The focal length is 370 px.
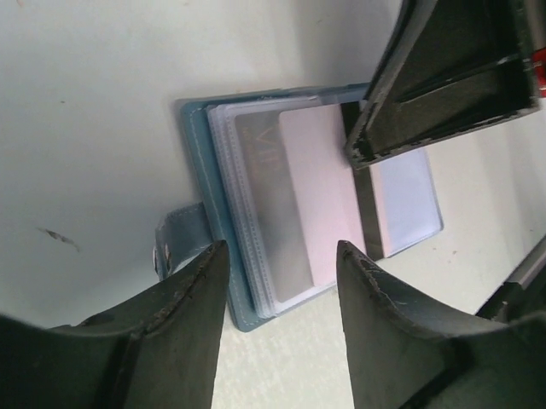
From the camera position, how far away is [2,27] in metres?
0.125

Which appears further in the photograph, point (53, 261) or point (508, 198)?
point (508, 198)

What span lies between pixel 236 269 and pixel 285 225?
0.097 feet

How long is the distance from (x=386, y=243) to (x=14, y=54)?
184 millimetres

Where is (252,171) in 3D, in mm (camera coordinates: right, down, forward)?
(-9, -14, 160)

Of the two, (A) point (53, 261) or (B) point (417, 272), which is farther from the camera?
(B) point (417, 272)

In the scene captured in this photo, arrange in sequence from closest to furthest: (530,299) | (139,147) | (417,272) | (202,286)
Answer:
1. (202,286)
2. (139,147)
3. (417,272)
4. (530,299)

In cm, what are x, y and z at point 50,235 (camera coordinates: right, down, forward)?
(-7.7, 1.1, 13.0)

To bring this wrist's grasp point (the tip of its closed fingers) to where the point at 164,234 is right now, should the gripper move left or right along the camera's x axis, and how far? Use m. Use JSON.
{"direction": "left", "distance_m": 0.048}

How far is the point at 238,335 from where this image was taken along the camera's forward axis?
0.167 meters

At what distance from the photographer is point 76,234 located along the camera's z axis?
5.26 inches

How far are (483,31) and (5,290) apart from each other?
0.662ft

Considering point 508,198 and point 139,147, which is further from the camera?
point 508,198

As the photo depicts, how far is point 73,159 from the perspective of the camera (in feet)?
0.441

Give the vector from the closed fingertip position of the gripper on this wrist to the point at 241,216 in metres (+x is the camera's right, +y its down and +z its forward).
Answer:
(-0.017, -0.013, 0.008)

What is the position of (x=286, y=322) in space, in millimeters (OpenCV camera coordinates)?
(7, 59, 181)

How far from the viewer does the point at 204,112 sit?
15.4 cm

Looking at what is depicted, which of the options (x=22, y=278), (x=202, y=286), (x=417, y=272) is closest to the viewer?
(x=202, y=286)

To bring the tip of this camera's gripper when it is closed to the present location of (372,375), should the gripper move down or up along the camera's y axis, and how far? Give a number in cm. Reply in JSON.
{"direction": "down", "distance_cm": 2.2}

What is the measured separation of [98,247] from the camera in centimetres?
13.7

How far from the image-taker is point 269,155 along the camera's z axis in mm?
165

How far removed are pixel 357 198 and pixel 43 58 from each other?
14.9 cm

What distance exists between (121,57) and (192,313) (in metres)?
0.108

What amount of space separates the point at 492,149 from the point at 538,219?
106 mm

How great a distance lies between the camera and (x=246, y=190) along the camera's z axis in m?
0.157

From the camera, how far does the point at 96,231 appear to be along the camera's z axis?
5.41 inches

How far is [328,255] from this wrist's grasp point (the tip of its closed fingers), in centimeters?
4.1
